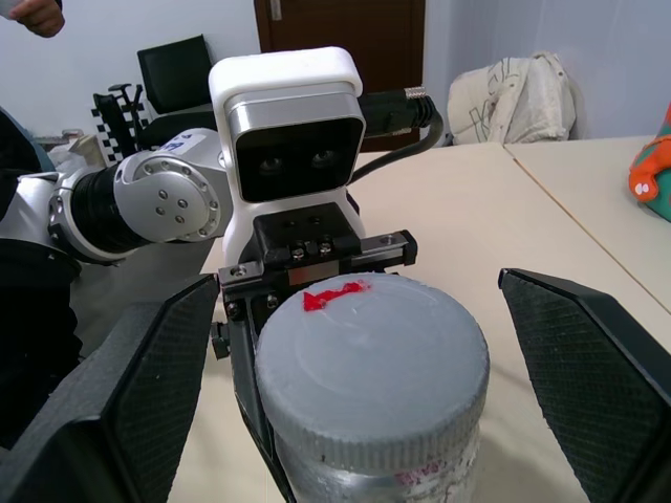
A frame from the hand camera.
Operator: Please report the distance between the lens and the round silvery-grey lid @ (369, 347).
1) 8 centimeters
2) 17 centimeters
Robot: 1
Operator: Which is at a greater distance from the camera, the surface at (606, 393) or the surface at (182, 218)?
1) the surface at (606, 393)
2) the surface at (182, 218)
Robot: 2
Operator: distance camera the surface at (64, 232)
1) 17 centimeters
2) 61 centimeters
3) 40 centimeters
4) 26 centimeters
Robot: 4
Operator: What distance is there between the surface at (182, 218) and the round silvery-grey lid @ (369, 347)?
1) 34 centimeters
2) 19 centimeters
3) 60 centimeters
4) 106 centimeters
Robot: 2
Operator: From the camera's point of view, which is nearer: the surface at (363, 425) or the surface at (601, 225)?
1) the surface at (363, 425)
2) the surface at (601, 225)
Robot: 1
Operator: How far off is the surface at (137, 304) from the surface at (363, 425)?
1) 7 centimeters
2) 5 centimeters
Robot: 2
Operator: Which is nearer in depth, the surface at (137, 304) or the surface at (664, 149)?
1) the surface at (137, 304)
2) the surface at (664, 149)
Robot: 1
